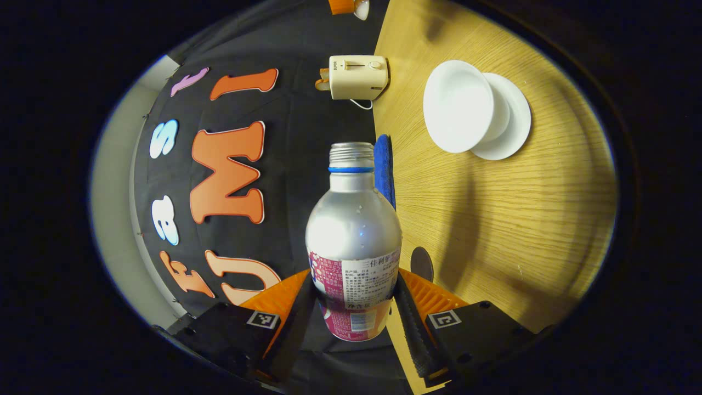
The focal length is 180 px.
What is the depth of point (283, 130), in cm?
50.6
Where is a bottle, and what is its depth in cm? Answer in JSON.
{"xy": [352, 235], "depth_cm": 8.7}
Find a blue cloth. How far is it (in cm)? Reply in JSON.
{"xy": [384, 147], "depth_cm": 43.9}
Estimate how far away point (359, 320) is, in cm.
9.9
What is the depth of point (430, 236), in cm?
25.4
